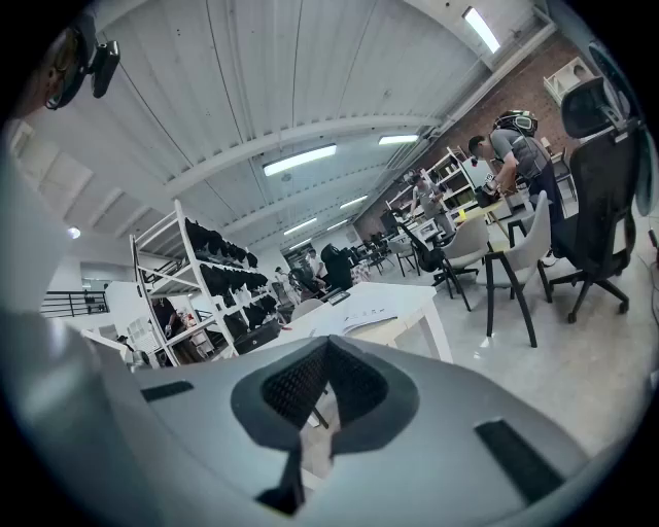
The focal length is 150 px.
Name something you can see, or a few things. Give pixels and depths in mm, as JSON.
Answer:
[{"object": "book", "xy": [356, 323], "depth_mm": 383}]

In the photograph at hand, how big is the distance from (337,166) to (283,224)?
236.5cm

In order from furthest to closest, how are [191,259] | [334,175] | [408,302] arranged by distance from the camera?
[334,175]
[191,259]
[408,302]

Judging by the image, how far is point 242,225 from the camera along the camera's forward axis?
3264mm

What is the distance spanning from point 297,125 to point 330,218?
3.251 meters

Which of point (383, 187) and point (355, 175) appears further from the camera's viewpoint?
point (383, 187)

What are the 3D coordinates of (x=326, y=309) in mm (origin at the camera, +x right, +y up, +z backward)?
(-5, -262, -789)

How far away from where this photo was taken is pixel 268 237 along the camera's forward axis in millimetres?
4722

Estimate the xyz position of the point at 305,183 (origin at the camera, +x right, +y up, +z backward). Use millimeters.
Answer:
(-517, 1737, -3338)

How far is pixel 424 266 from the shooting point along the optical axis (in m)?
1.561

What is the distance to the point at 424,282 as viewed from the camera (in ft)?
6.830

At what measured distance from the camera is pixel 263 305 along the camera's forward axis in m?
1.942

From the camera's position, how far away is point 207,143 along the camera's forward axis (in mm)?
1285

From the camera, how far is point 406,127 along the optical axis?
2.599m

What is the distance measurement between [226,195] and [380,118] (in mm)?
3024

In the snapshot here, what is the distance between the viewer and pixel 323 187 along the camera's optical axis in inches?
145.97

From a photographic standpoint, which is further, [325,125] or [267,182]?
[267,182]

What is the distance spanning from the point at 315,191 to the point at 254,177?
1.660m
